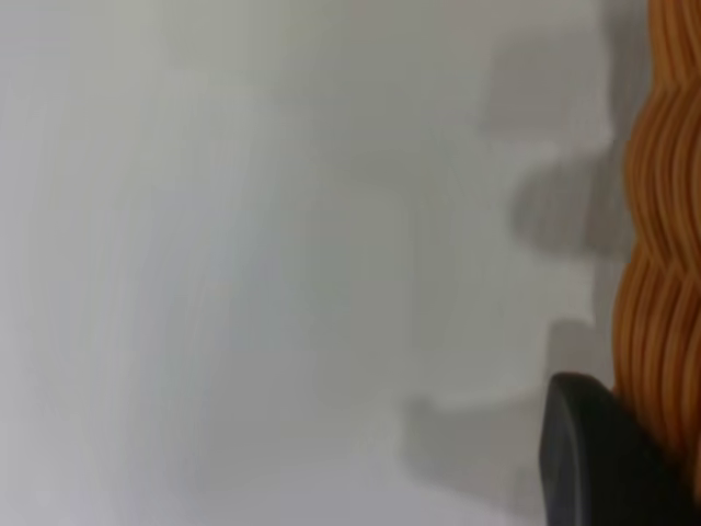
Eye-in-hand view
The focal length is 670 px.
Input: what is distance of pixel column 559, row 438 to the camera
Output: Around 0.115 meters.
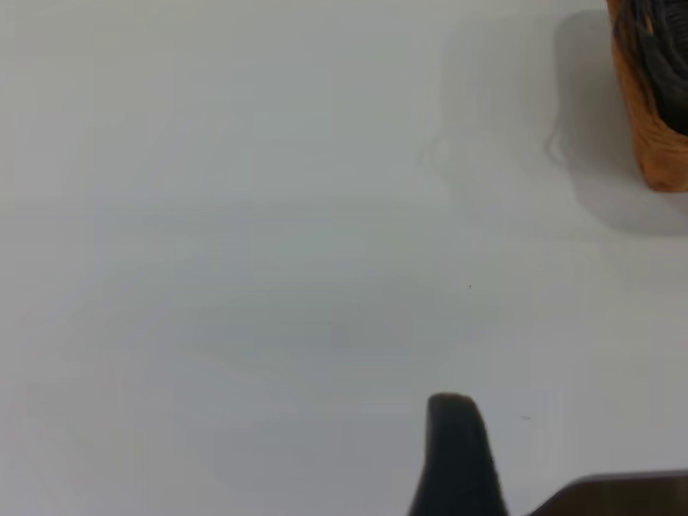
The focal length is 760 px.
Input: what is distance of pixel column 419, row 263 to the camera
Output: Around 0.530 meters.
